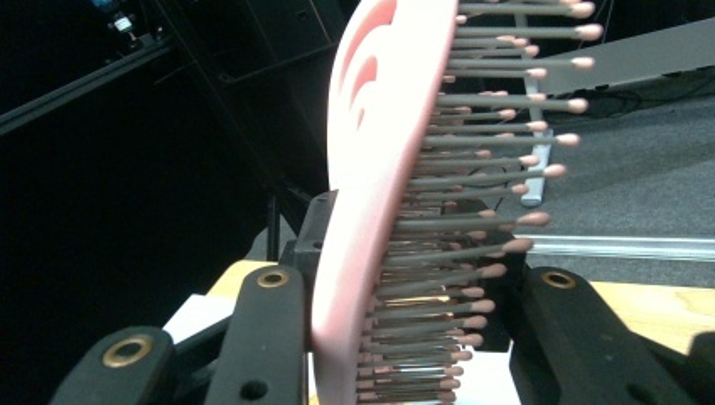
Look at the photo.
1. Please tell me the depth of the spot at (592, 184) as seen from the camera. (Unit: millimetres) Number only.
1297
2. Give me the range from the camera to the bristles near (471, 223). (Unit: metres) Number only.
0.069
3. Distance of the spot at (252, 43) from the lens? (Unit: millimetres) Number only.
1178
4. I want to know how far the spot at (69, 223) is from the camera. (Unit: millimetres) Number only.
992
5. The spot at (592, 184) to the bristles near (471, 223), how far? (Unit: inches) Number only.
58.1
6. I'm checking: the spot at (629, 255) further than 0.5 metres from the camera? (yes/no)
yes
